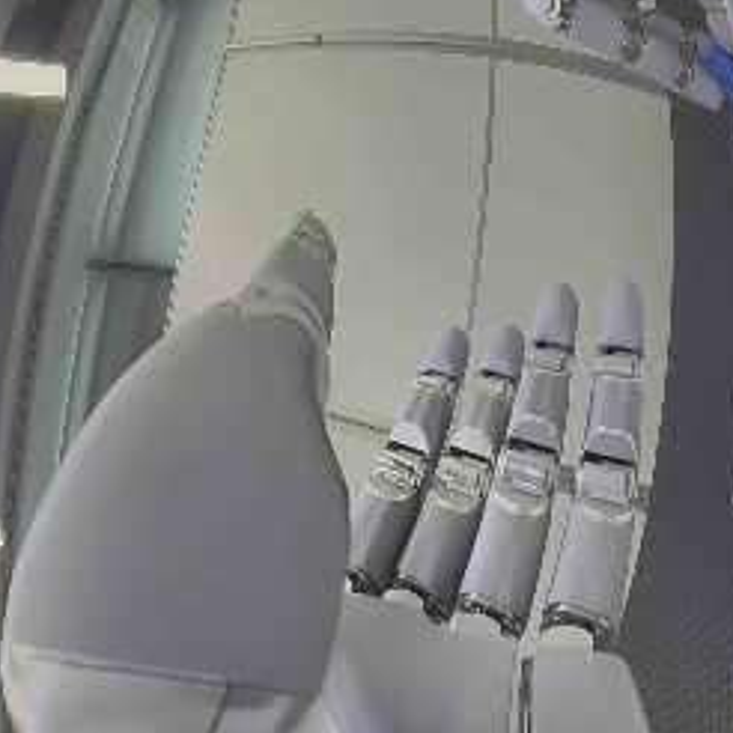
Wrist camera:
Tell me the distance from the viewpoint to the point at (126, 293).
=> I'd say 66.5 inches.
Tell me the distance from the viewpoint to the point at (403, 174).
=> I'd say 39.4 inches.
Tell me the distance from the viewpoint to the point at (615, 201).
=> I'd say 33.8 inches.
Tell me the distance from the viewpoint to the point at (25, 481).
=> I'd say 56.0 inches.
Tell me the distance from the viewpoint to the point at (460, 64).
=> I'd say 37.8 inches.
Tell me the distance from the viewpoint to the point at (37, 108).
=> I'd say 52.2 inches.
